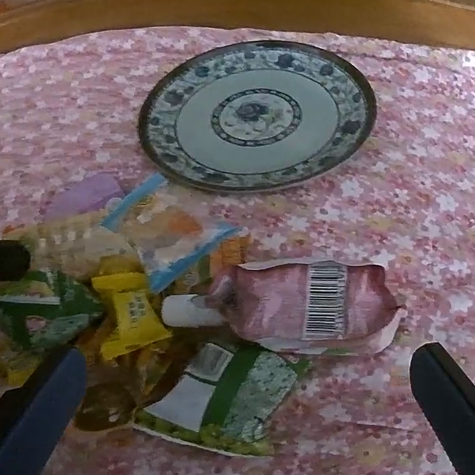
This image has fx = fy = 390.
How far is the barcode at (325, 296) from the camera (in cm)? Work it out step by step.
True size ≈ 2.6 cm
Opposite edges: (323, 339), (327, 262)
Size in the image = √((327 − 323)² + (339 − 262)²) = 77 px
Depth = focal length × true size / size in the image = 390 × 2.6 / 77 = 13.2 cm
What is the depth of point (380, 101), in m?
0.28
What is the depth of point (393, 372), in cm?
16.7
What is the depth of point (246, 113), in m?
0.29
